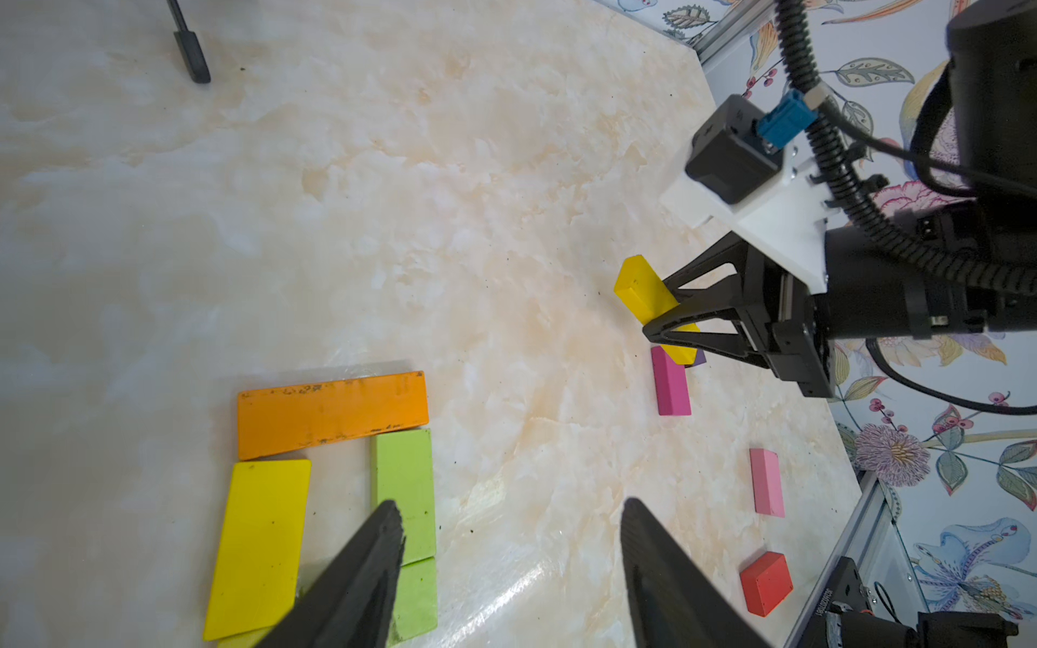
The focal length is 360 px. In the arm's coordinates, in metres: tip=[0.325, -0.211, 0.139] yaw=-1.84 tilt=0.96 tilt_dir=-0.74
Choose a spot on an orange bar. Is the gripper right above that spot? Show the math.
Orange bar: at (331, 412)
Going straight down, the gripper lands at: (394, 490)
Gap right in the image ≈ -0.034 m
Gap up in the image ≈ 0.034 m
Image right, in the arm's axes = (cos(yaw), sin(yaw)) = (cos(-1.84), sin(-1.84)) = (-0.266, -0.964)
Image up, in the arm's axes = (-sin(yaw), cos(yaw)) = (0.964, -0.266)
Move = gap right · image right + gap up · image up = -0.034 · (-0.266, -0.964) + 0.034 · (0.964, -0.266) = (0.042, 0.024) m
New position = tip + move = (0.325, -0.211) + (0.042, 0.024) = (0.367, -0.187) m
Length of the move = √(0.042² + 0.024²) = 0.048 m
Lined up (within 0.02 m)? 0.048 ≥ 0.02, so no
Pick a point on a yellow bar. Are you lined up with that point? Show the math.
Yellow bar: at (261, 541)
Going straight down, the gripper lands at: (394, 490)
Gap right in the image ≈ -0.053 m
Gap up in the image ≈ -0.017 m
Image right, in the arm's axes = (cos(yaw), sin(yaw)) = (cos(-1.84), sin(-1.84)) = (-0.266, -0.964)
Image up, in the arm's axes = (-sin(yaw), cos(yaw)) = (0.964, -0.266)
Move = gap right · image right + gap up · image up = -0.053 · (-0.266, -0.964) + (-0.017) · (0.964, -0.266) = (-0.002, 0.056) m
New position = tip + move = (0.325, -0.211) + (-0.002, 0.056) = (0.323, -0.155) m
Length of the move = √((-0.002)² + 0.056²) = 0.056 m
Lined up (within 0.02 m)? 0.056 ≥ 0.02, so no
